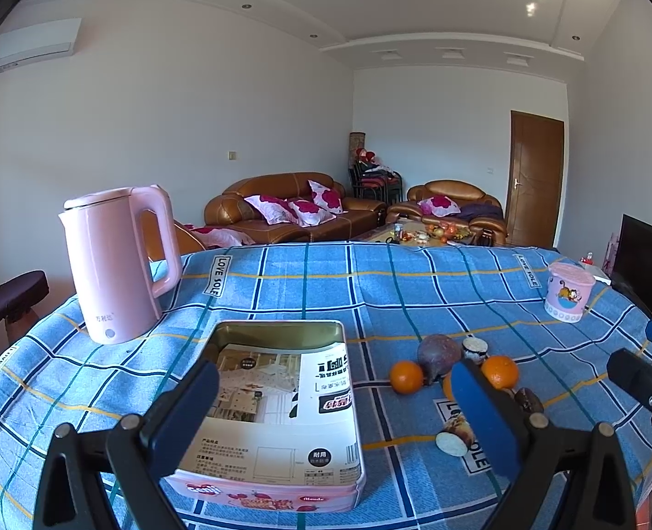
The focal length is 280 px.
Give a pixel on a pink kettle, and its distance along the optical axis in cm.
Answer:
[117, 261], 31.4 cm

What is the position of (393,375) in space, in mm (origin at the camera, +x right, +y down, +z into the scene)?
(68, 110, 260)

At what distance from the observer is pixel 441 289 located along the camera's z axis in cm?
46.5

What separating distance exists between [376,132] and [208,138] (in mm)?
2886

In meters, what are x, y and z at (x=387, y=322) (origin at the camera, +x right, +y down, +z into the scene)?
(0.086, 0.080, 0.381)

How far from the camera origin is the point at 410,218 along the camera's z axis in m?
3.34

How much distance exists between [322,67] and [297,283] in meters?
4.18

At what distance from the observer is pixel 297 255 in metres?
0.51

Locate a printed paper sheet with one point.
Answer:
(273, 408)

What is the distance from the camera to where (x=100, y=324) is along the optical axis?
1.000 feet

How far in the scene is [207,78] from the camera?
2.10m

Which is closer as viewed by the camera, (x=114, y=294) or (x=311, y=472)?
(x=311, y=472)

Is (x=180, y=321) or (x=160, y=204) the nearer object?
(x=160, y=204)

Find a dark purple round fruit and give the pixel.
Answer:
[438, 354]

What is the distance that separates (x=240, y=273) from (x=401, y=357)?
305mm

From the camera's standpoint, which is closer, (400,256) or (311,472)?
(311,472)

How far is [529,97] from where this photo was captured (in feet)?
9.20

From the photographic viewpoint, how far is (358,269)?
0.49m

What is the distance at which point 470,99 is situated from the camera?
3.32 m

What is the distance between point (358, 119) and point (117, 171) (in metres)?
3.84

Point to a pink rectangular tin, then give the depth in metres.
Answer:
(278, 330), 0.323 metres
